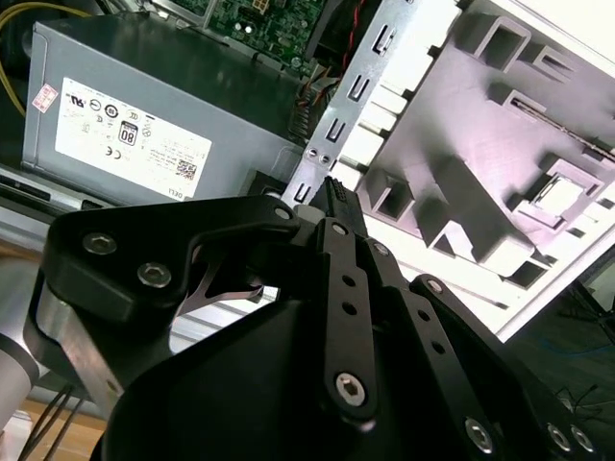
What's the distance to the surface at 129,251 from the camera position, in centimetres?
7.9 centimetres
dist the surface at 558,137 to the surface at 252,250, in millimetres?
353 millimetres
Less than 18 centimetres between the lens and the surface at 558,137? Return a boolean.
false
